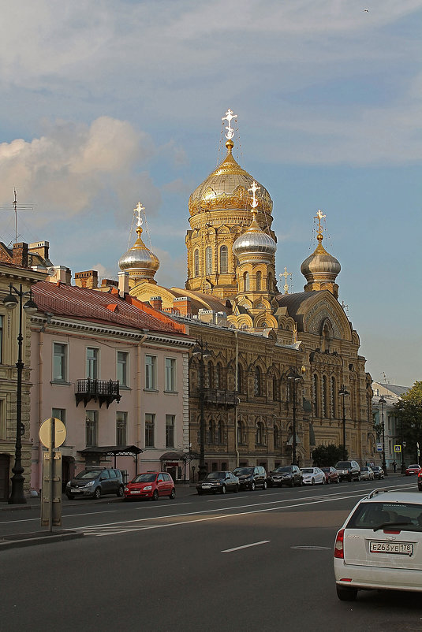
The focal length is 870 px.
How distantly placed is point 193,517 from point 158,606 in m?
14.0

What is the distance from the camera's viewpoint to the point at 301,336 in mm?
79938

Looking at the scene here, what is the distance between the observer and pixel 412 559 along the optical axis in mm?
10180

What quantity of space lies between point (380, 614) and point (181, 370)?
4178 cm

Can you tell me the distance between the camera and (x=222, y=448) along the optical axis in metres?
61.8

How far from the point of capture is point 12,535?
58.5 feet

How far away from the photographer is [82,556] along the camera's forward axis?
14961mm

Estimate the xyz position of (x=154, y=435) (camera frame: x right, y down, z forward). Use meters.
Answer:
(-3.22, 6.77, 49.16)

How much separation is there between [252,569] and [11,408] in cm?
2655

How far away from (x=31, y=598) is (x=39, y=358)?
101 feet

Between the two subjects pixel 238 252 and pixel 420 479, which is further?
pixel 238 252

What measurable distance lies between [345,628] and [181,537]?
952 cm

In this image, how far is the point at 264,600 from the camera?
10.8 metres

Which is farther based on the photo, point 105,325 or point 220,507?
point 105,325

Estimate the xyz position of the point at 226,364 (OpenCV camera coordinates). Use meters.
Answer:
(1.14, 3.50, 62.62)

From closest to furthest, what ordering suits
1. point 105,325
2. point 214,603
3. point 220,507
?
1. point 214,603
2. point 220,507
3. point 105,325

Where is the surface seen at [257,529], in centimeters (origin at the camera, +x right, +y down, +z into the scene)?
(109, 500, 2027)

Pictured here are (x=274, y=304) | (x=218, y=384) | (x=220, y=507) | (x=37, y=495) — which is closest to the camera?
(x=220, y=507)

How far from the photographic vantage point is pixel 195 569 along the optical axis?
13.5 m

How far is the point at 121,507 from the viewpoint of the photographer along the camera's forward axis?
30.6m

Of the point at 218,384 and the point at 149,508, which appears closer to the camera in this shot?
the point at 149,508

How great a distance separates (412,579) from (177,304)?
6097 centimetres

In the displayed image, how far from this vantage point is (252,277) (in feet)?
255
